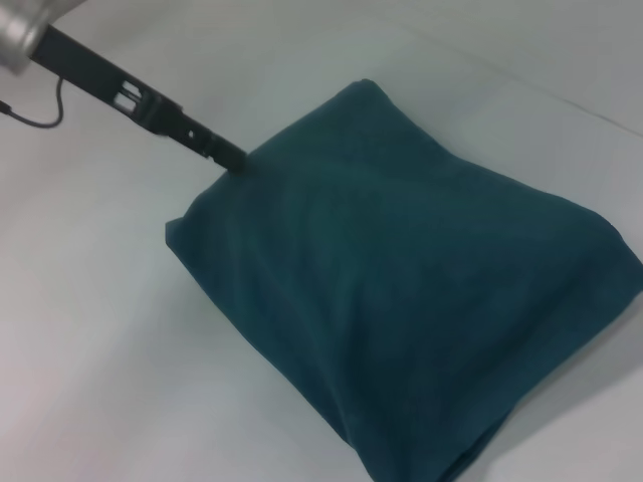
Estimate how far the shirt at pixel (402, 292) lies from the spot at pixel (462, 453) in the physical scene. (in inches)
About 4.2 in.
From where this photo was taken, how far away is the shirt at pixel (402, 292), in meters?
About 0.408 m.
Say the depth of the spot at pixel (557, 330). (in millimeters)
About 374 mm.
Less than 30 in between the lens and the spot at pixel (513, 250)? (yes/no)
Yes.
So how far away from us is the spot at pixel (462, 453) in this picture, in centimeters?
About 35.2 cm.
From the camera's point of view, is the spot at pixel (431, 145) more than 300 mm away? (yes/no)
Yes.
